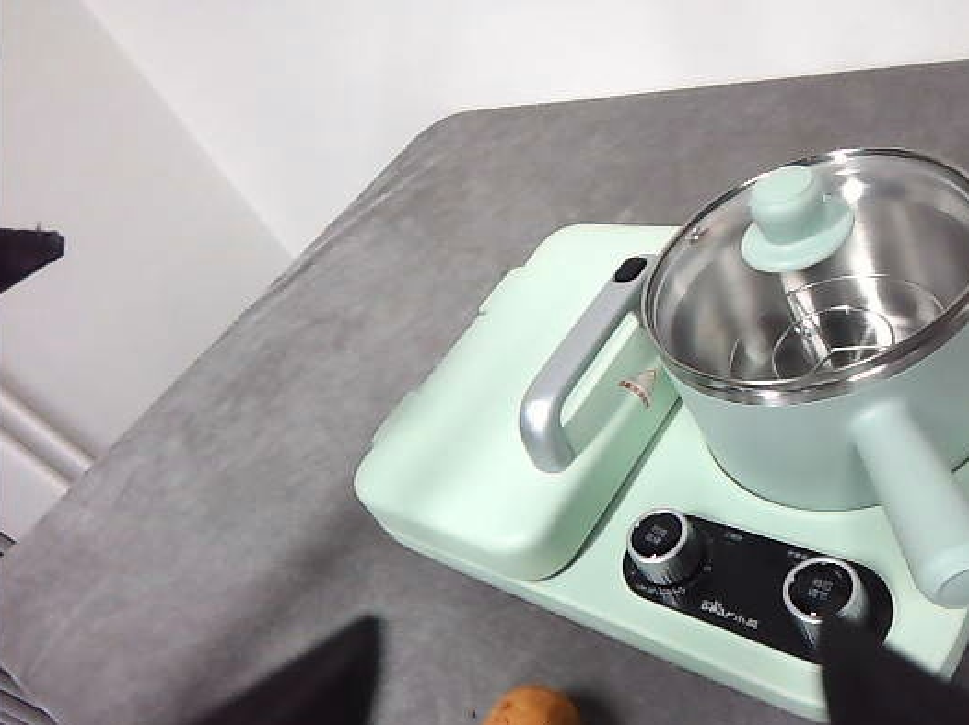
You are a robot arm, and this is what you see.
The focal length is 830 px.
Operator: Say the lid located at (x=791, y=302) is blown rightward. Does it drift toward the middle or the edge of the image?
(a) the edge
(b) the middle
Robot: (a) the edge
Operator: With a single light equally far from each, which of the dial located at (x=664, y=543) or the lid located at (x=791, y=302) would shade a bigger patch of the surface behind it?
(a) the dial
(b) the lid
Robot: (b) the lid
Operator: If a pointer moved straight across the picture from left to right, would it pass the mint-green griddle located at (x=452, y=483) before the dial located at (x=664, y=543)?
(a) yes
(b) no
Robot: (a) yes
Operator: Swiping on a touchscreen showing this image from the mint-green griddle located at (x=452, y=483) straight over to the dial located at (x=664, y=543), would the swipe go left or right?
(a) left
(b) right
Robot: (b) right
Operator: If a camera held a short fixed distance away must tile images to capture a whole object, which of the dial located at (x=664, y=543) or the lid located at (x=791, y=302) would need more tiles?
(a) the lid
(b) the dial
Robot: (a) the lid
